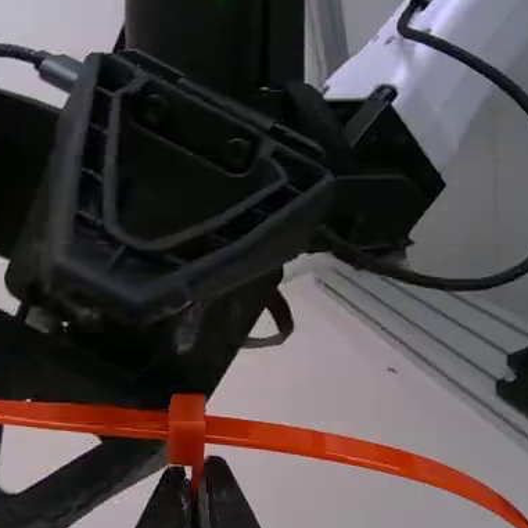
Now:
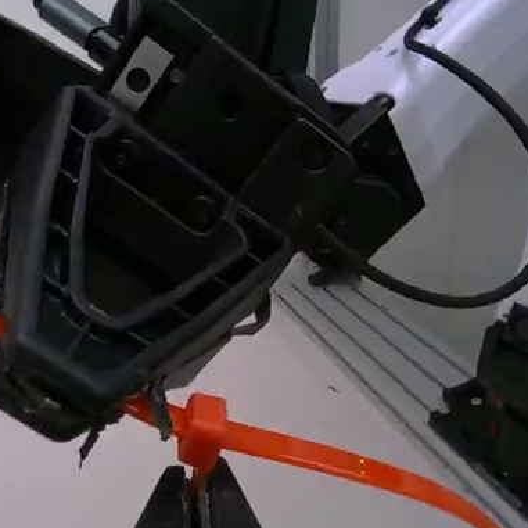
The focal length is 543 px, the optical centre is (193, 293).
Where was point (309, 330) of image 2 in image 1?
[362, 314]
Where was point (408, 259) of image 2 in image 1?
[456, 227]
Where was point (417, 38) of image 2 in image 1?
[411, 24]
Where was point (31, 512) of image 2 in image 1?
[114, 524]
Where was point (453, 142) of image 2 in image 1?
[468, 117]
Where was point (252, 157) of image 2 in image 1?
moved
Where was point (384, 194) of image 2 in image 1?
[403, 182]
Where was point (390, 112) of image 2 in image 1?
[393, 103]
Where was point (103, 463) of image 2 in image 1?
hidden
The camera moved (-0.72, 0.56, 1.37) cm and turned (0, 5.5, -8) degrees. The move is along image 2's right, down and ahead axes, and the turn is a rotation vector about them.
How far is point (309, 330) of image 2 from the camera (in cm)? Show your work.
Match in image 1: (362, 314)
Lens distortion: small
With the camera's turn undone = (362, 314) rotated by (0, -5.5, 8) degrees = (302, 333)
Parallax in x = 302 - 309 = -7 px, too small to triangulate
Depth ≈ 81.6 cm
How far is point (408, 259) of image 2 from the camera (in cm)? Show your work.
Match in image 1: (456, 227)
Lens distortion: small
With the camera's turn undone = (456, 227) rotated by (0, -5.5, 8) degrees = (401, 262)
Parallax in x = 401 - 408 = -7 px, too small to triangulate
Depth ≈ 105.2 cm
